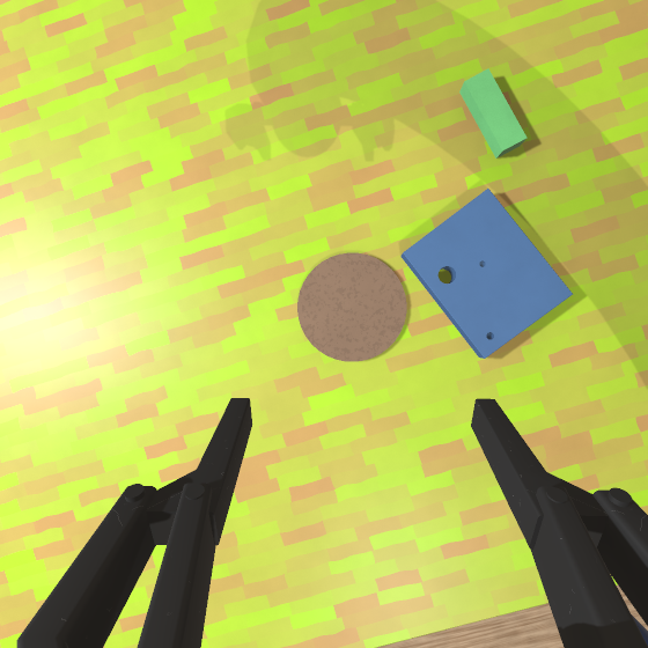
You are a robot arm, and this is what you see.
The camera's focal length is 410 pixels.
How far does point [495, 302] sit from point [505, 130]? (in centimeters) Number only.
15.1
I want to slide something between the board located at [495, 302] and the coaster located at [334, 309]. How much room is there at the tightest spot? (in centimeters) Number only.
1.4
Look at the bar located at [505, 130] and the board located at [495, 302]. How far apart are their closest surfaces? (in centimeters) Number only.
3.5
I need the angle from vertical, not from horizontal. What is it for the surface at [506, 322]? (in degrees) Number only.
90
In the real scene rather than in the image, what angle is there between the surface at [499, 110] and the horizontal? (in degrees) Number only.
0
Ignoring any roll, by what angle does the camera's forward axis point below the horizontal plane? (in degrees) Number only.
86
